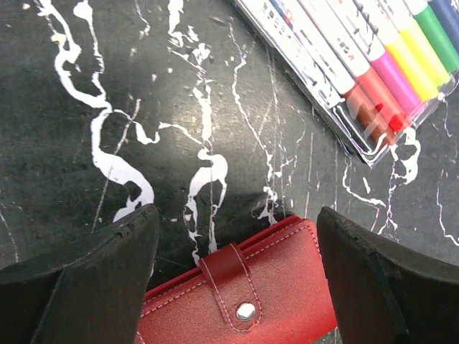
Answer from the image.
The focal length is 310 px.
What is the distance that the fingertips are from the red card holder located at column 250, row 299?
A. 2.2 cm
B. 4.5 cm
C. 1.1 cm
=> B.
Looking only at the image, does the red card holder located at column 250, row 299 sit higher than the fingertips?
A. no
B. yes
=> A.
